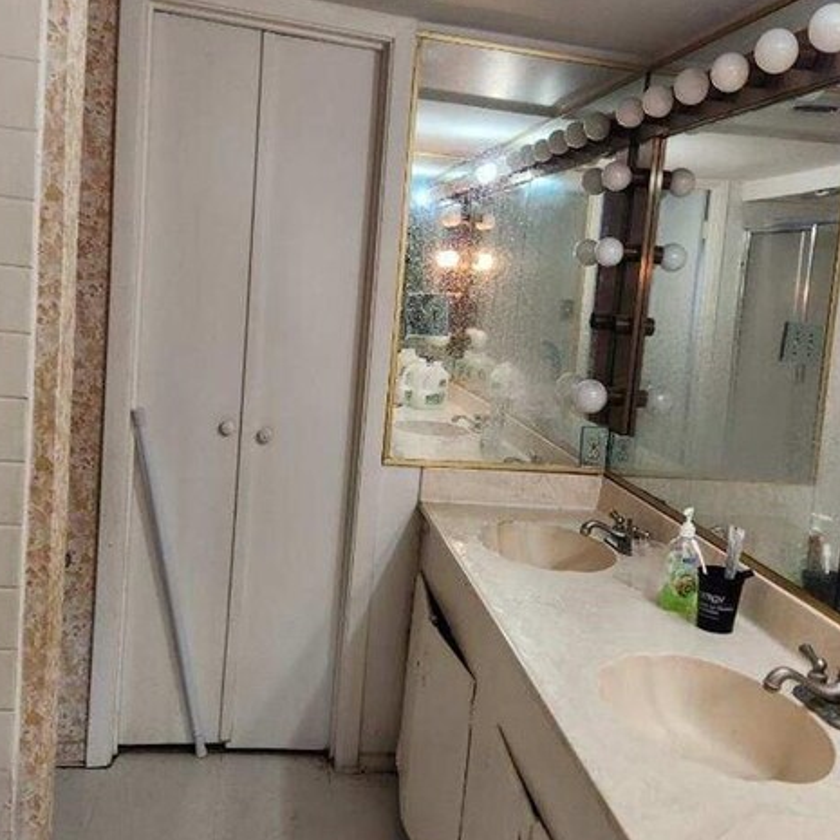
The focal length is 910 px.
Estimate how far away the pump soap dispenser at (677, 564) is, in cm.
183.5
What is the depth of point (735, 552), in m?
1.757
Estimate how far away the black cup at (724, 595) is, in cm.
173.0
